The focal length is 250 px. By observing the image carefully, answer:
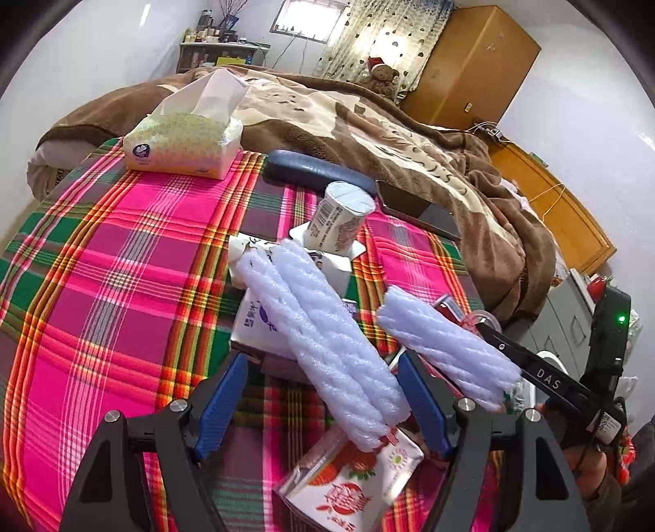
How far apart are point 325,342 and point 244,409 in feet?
0.231

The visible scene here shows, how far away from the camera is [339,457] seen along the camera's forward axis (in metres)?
0.102

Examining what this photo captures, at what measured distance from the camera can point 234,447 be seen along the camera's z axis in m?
0.116

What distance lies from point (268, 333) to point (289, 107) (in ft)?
2.682

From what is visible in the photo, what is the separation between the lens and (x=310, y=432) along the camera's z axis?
0.137 m

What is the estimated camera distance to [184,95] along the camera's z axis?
0.184m

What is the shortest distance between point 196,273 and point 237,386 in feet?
0.358

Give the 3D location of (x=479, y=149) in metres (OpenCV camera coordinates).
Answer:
(0.963, -0.858, 1.180)

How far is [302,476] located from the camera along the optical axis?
0.092 meters

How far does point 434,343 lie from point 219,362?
0.135 metres

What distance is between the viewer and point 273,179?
0.283 metres

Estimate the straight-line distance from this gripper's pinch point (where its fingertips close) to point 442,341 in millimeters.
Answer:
73

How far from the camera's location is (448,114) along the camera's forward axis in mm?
1408

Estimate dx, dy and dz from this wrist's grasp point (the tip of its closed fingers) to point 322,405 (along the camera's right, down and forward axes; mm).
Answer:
(-1, 42, 20)

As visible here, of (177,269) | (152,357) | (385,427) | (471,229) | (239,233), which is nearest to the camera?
(385,427)

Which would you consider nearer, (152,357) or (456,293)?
(152,357)

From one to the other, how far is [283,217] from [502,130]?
218.5 centimetres

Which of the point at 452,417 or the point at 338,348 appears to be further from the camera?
the point at 338,348

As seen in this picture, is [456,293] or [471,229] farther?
[471,229]

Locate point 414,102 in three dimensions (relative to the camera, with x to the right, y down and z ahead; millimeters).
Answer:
(823, -1688, 1737)

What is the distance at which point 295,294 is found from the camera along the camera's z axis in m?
0.123

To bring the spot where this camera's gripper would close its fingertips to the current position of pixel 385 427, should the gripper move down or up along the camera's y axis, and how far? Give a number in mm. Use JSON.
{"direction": "down", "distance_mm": 28}

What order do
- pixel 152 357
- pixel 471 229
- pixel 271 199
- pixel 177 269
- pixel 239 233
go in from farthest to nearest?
1. pixel 471 229
2. pixel 271 199
3. pixel 239 233
4. pixel 177 269
5. pixel 152 357

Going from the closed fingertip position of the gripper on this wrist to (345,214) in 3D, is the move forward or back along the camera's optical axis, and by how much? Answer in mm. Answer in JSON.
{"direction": "forward", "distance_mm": 67}

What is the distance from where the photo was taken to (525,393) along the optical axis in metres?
0.221

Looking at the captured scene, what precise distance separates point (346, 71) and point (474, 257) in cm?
224.5

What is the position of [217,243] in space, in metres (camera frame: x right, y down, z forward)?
(-0.091, -0.037, 0.198)
